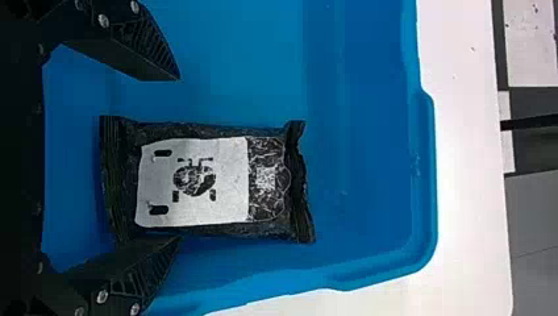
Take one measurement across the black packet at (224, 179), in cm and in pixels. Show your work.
Physical span ≈ 13.1 cm
Edge pixels: (101, 178), (305, 180)
Apparent span = √((305 - 101)² + (180 - 178)²) = 204 px
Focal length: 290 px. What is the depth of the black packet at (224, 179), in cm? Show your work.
Distance = focal length · physical span / apparent span = 290 · 13.1 / 204 = 18.6 cm
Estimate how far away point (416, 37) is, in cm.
19.9
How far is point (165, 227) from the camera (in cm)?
16.4
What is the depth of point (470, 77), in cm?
30.5
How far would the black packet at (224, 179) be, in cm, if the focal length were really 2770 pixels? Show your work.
Distance = focal length · physical span / apparent span = 2770 · 13.1 / 204 = 177.9 cm
